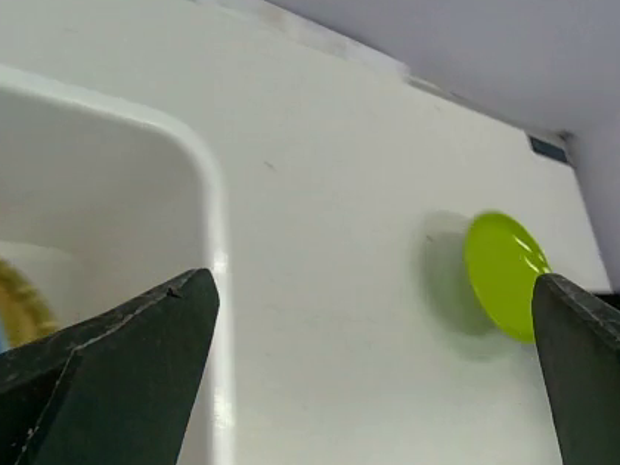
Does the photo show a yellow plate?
Yep.

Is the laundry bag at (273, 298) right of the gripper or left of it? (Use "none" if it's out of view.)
none

